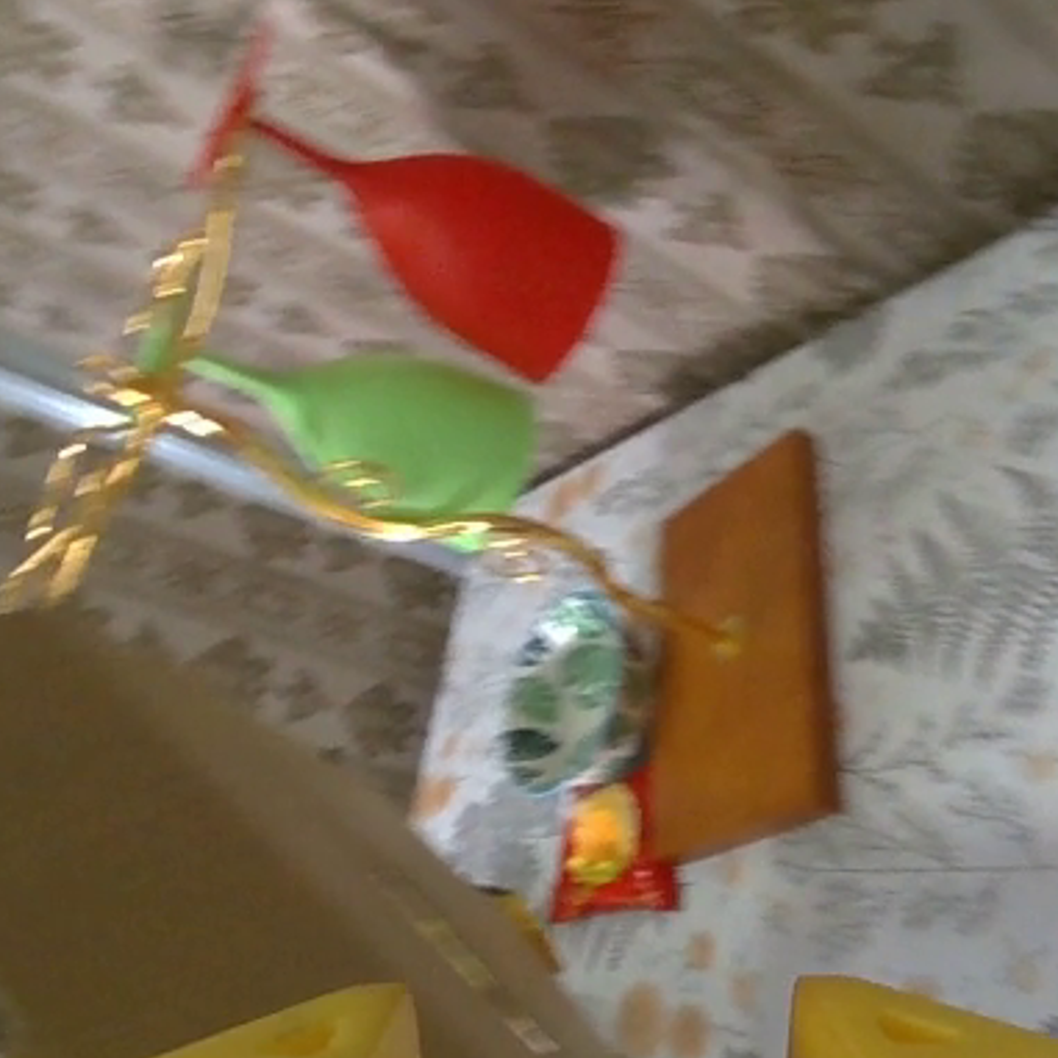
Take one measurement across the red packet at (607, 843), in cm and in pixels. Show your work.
Physical size ≈ 7.0 cm
Edges: (601, 786), (616, 910)
Apparent size = √((616 - 601)² + (910 - 786)²) = 125 px
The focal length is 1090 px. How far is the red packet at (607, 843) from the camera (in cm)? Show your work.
Distance = focal length · physical size / apparent size = 1090 · 7.0 / 125 = 61.0 cm
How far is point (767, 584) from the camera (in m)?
0.555
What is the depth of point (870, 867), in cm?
46.2
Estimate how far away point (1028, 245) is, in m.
0.500
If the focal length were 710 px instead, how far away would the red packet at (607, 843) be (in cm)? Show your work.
Distance = focal length · physical size / apparent size = 710 · 7.0 / 125 = 39.8 cm
